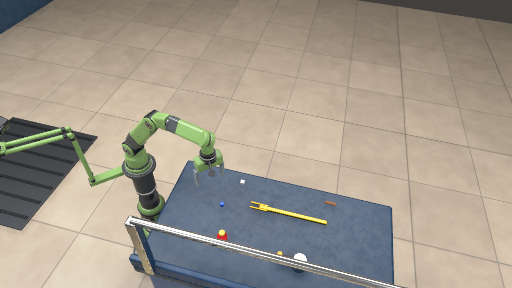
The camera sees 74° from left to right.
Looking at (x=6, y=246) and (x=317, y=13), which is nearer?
(x=6, y=246)

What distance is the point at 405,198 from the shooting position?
285.1 cm

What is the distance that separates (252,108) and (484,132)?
236.1cm

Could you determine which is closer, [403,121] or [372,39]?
[403,121]

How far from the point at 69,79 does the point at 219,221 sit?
2996 mm

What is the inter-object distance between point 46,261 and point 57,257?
6.9 cm

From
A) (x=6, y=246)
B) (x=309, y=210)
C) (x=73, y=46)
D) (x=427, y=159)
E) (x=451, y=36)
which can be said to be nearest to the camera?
(x=309, y=210)

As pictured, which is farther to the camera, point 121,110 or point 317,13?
point 317,13

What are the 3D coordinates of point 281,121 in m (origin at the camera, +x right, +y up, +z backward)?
(0.255, 0.225, -3.431)

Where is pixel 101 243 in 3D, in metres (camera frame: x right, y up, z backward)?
(-1.106, -0.712, -2.451)

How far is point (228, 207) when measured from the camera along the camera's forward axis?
1.704m

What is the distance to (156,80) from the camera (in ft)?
12.457

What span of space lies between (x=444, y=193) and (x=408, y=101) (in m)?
1.227

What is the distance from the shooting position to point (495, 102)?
3.814 meters

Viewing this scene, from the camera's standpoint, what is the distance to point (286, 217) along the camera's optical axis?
1680mm

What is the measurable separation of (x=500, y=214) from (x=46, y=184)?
368.3cm

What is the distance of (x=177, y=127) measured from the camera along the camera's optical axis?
4.309 ft

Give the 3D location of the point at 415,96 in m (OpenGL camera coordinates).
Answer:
(1.779, 0.530, -3.820)

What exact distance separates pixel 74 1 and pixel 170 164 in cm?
358.5

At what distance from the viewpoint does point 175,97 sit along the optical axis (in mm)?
3610

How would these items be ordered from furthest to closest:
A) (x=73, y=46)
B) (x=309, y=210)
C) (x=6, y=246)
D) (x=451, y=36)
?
(x=451, y=36), (x=73, y=46), (x=6, y=246), (x=309, y=210)

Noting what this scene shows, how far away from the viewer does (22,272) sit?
2284 mm

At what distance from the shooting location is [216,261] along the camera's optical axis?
150.9 centimetres
